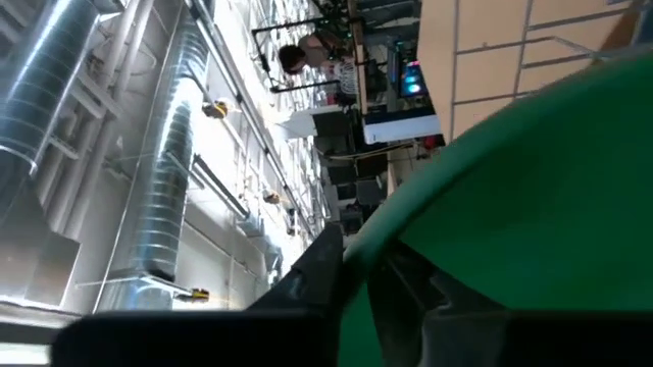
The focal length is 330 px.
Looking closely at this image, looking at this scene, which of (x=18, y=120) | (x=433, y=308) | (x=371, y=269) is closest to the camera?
(x=433, y=308)

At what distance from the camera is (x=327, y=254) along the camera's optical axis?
7.9 cm

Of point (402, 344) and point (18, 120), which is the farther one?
point (18, 120)

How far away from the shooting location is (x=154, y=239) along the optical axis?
2.51m

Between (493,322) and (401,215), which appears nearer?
(493,322)

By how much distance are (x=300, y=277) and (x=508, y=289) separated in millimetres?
93

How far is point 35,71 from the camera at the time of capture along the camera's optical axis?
1.65m

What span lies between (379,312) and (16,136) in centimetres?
213.8

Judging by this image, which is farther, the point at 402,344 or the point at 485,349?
the point at 402,344

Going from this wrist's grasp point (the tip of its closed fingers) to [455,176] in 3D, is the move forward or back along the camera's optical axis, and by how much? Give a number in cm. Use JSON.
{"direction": "back", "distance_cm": 3.3}

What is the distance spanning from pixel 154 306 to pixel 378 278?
111.01 inches

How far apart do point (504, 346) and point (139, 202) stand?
2931 millimetres

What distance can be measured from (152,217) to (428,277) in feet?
9.29

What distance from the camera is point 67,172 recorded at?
88.37 inches

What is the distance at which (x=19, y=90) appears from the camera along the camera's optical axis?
63.25 inches

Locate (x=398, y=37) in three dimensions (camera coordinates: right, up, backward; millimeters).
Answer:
(616, 1233, -2813)

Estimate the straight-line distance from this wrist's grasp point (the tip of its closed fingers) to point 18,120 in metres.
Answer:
2.13

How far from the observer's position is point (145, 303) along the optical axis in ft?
7.79

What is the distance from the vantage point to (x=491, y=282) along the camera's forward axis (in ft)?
0.39

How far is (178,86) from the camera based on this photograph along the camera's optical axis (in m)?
2.95

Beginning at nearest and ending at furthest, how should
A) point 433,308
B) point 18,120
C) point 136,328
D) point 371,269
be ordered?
point 136,328 → point 433,308 → point 371,269 → point 18,120

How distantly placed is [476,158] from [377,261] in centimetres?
3.3

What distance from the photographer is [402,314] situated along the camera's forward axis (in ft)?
0.24

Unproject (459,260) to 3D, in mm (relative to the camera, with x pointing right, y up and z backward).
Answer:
(46, -27, -114)

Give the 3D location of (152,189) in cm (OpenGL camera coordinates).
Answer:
(-136.0, -5.0, -260.7)

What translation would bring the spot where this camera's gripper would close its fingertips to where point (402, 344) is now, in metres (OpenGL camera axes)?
(0.007, -0.018, 0.034)
